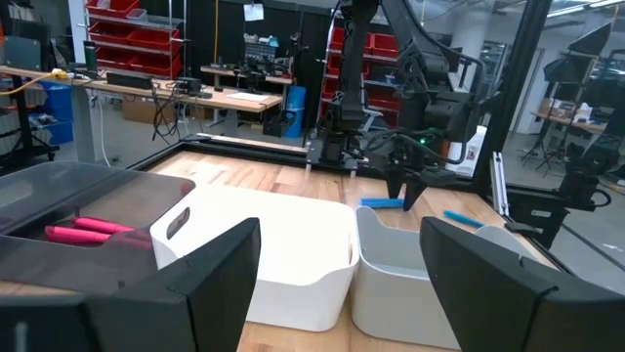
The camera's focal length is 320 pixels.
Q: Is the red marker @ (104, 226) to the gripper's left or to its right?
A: Left.
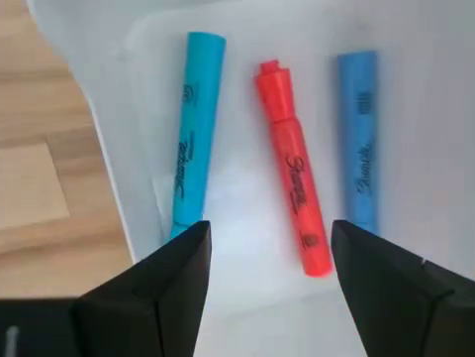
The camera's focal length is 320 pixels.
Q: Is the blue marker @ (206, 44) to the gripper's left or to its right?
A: Left.
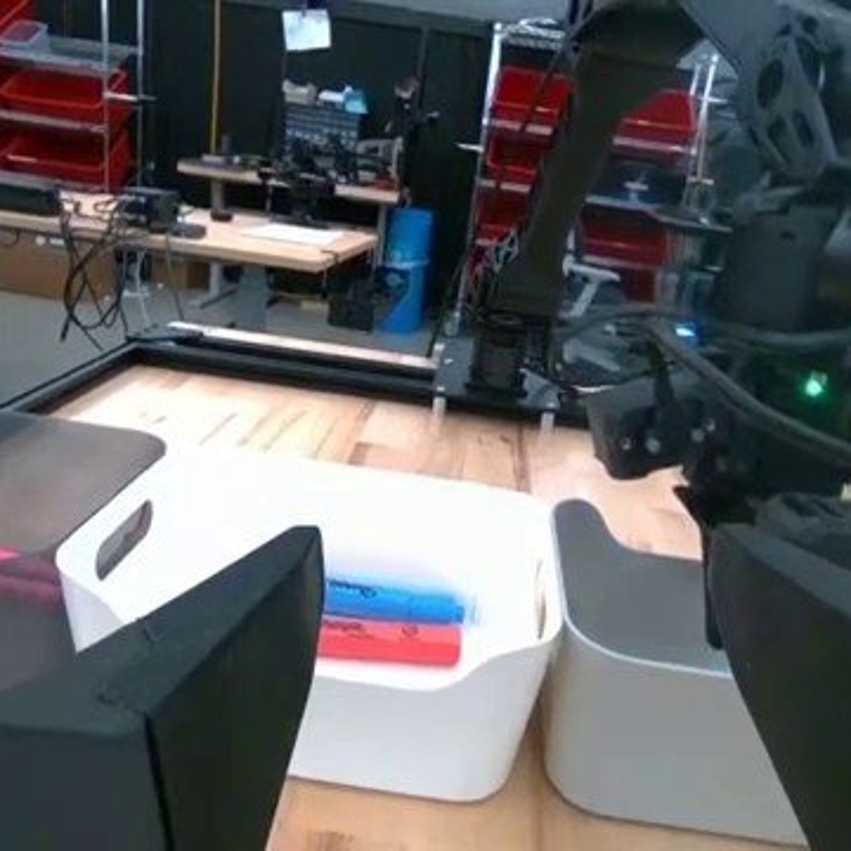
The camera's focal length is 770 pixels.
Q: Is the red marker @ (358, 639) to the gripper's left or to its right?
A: Left.
